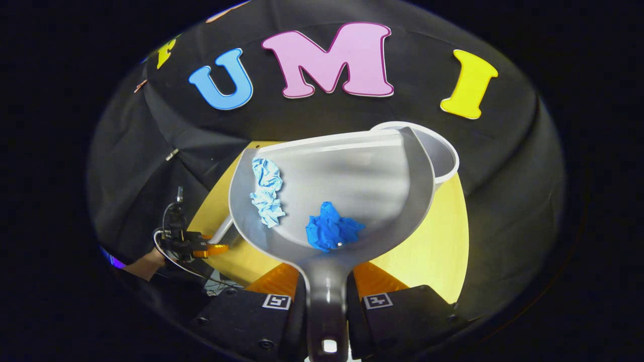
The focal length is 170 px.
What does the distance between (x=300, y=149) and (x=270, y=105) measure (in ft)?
1.65

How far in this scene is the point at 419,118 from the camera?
0.43 metres

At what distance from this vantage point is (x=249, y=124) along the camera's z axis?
2.190ft

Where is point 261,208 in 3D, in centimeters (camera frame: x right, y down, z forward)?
(-6.7, 2.9, 16.4)

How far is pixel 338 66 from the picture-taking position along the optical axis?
1.113 ft

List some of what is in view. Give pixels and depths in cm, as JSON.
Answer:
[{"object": "dustpan handle", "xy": [326, 301], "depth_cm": 7.7}]

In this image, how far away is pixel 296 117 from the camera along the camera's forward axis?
0.59 meters

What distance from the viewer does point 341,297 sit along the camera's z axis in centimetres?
7.7

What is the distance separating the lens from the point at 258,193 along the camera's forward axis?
172mm

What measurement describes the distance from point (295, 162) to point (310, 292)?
15.0cm

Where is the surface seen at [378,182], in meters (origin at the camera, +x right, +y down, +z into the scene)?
(0.055, -0.003, 0.154)

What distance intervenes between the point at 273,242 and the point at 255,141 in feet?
2.73

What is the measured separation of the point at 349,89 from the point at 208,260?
86.0 cm

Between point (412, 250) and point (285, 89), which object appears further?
point (285, 89)

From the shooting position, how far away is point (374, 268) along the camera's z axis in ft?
0.34

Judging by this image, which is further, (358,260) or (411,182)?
(411,182)

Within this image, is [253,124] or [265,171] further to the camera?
[253,124]

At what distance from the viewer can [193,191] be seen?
2.771 feet
